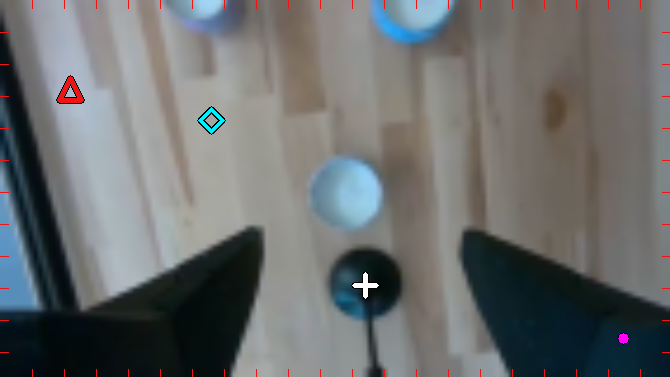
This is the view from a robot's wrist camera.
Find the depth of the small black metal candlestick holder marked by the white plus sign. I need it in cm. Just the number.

30.6

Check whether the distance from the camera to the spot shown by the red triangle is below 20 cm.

no

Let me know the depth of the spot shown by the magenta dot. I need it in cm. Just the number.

5.3

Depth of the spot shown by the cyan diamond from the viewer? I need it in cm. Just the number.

30.8

